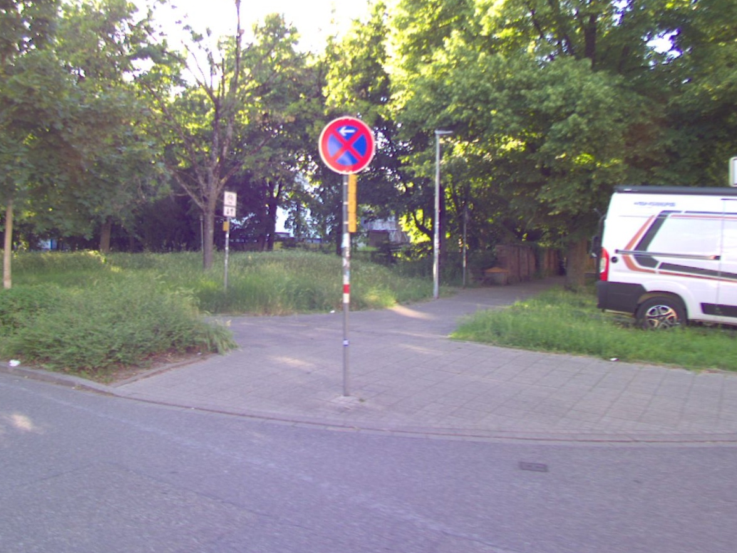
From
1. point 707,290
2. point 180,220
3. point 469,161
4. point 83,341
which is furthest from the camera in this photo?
point 180,220

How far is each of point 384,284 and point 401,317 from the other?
129 inches

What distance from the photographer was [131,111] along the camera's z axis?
412 inches

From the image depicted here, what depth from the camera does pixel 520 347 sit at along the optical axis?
10.00m

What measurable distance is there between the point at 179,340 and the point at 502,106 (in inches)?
461

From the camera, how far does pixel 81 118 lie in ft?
33.4

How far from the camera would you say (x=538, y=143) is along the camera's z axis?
18784 millimetres

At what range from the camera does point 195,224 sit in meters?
35.5

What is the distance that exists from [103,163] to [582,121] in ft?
35.8

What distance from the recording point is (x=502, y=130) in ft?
55.7

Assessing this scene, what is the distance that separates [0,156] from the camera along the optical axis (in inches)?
354

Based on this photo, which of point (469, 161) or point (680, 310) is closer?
point (680, 310)

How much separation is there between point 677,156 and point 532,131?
402cm

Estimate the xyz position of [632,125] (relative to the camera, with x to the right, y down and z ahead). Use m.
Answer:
(7.13, -4.03, 18.06)

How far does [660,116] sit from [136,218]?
24.8 metres

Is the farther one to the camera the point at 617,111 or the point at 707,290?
the point at 617,111

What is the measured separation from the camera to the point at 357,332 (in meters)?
11.7

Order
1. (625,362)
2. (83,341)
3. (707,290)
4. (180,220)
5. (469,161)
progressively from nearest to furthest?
(83,341), (625,362), (707,290), (469,161), (180,220)

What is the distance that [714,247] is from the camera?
445 inches

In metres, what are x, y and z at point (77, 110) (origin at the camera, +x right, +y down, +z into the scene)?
(-5.09, -2.82, 10.25)

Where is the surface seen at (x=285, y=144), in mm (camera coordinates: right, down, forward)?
(-4383, -6701, 32136)

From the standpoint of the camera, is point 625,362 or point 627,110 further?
point 627,110

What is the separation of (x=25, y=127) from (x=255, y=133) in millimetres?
21871
